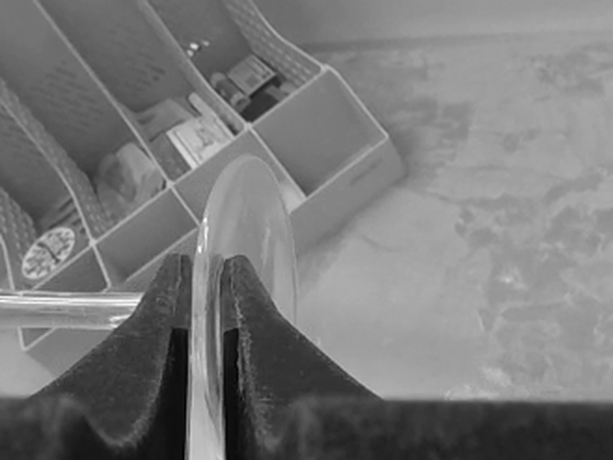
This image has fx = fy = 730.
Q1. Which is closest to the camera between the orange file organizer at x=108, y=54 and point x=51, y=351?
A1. point x=51, y=351

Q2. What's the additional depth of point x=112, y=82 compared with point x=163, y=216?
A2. 17.1 cm

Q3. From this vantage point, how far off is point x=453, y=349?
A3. 48.8 cm

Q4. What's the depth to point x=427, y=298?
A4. 52.3 cm

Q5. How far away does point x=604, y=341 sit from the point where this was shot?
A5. 44.9 cm

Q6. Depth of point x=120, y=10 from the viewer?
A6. 73.2 cm

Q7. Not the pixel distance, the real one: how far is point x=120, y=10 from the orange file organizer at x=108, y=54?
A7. 4.9 cm

